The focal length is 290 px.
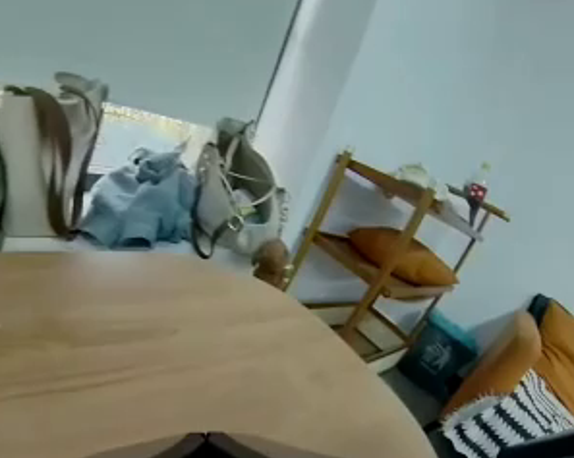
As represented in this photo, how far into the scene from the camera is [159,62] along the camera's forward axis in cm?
58.1

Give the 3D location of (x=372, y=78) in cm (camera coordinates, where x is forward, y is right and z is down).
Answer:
(74.9, 22.4, -38.0)

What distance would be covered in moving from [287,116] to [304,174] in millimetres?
178

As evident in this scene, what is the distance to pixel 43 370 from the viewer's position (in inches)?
5.67

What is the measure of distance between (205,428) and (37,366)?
13.8 cm

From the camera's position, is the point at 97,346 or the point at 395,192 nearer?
the point at 97,346

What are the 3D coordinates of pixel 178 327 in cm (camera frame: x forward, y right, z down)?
(26.2, -10.5, 9.6)

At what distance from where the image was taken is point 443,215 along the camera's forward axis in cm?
68.0

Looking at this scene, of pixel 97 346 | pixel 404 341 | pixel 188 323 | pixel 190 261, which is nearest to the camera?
pixel 97 346

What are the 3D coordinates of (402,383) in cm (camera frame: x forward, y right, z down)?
(119.2, 54.5, 64.7)

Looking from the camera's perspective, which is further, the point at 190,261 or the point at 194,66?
the point at 194,66

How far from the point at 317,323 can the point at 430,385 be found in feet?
3.80

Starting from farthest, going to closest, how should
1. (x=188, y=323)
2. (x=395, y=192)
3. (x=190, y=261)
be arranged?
1. (x=395, y=192)
2. (x=190, y=261)
3. (x=188, y=323)

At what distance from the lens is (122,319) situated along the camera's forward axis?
0.23 m

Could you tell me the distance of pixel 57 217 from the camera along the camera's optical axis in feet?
1.21

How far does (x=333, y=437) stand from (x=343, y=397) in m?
0.06

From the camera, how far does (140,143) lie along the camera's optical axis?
621 mm

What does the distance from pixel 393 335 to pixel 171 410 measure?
1238 mm

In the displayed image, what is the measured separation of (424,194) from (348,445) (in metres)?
0.52

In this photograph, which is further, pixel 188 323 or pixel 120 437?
pixel 188 323

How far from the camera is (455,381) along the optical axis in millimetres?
1164

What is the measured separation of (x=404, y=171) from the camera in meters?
0.89

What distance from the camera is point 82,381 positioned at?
0.15 meters
